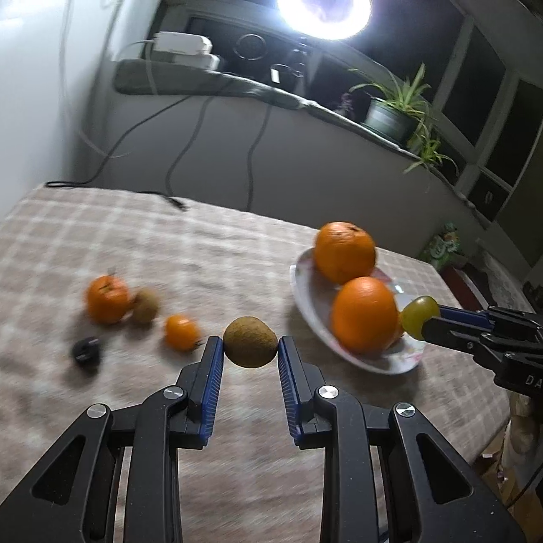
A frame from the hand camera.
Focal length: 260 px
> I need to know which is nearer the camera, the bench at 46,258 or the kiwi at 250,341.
The kiwi is nearer the lens.
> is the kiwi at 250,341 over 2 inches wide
no
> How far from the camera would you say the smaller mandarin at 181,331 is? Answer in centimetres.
18.3 centimetres, roughly.
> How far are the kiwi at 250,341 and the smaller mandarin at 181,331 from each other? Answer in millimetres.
Close to 84 millimetres.
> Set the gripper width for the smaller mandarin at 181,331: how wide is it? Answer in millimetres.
I'd say 28 millimetres.
